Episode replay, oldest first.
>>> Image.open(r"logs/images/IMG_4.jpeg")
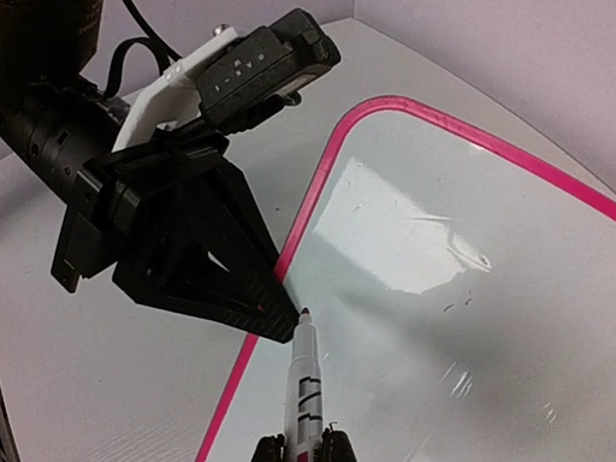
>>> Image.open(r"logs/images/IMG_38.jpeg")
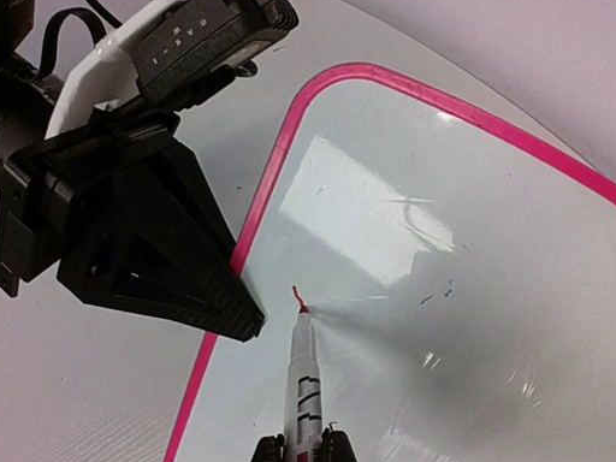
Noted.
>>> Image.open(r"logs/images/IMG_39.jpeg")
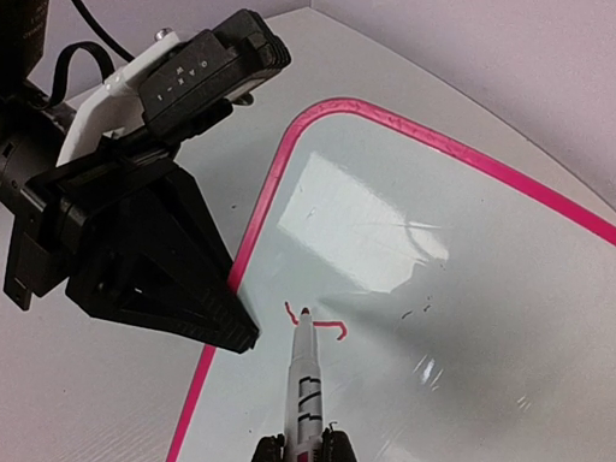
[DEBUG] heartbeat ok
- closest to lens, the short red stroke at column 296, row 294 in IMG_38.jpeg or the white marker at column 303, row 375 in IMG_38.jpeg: the white marker
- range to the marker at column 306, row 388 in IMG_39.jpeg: 11.2 cm
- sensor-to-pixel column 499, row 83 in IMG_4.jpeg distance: 56.3 cm
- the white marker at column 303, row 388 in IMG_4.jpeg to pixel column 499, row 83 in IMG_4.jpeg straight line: 60.4 cm
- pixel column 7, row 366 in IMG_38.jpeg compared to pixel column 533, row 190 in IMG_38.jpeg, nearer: pixel column 533, row 190 in IMG_38.jpeg
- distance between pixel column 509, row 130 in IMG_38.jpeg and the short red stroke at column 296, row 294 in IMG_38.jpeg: 10.2 cm
